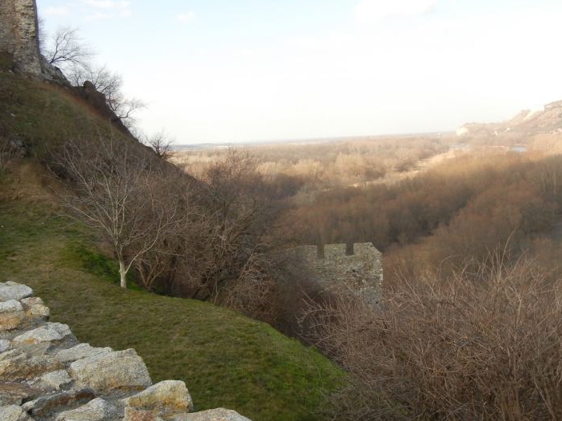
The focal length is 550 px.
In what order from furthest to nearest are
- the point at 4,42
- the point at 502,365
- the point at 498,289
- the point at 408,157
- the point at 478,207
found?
the point at 408,157 > the point at 478,207 > the point at 4,42 > the point at 498,289 > the point at 502,365

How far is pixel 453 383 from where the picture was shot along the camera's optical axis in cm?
342

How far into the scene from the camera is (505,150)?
68.4 meters

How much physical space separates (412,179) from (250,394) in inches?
1803

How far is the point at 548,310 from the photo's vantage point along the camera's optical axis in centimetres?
355

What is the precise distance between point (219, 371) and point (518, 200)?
35614 millimetres

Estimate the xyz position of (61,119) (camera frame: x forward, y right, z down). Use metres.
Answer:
(16.45, -6.46, -2.68)

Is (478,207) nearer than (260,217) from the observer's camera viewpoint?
No

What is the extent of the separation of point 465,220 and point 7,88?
90.8ft

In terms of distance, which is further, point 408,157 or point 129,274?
point 408,157

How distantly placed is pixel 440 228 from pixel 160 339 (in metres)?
32.1

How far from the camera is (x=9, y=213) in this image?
11.5 meters

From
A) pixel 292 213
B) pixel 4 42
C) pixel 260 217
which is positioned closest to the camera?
pixel 260 217

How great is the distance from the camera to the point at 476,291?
14.1 feet

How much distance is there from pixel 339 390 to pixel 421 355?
6.10 ft

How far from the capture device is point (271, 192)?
2213 centimetres

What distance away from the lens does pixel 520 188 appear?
3977 cm

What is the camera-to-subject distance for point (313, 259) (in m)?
20.0

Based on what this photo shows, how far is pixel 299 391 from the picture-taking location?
576 cm

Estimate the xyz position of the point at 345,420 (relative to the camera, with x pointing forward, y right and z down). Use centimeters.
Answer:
(470, 56, 181)

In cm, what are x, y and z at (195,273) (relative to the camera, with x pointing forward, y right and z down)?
(1116, -172, 128)

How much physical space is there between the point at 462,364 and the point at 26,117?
15185 millimetres
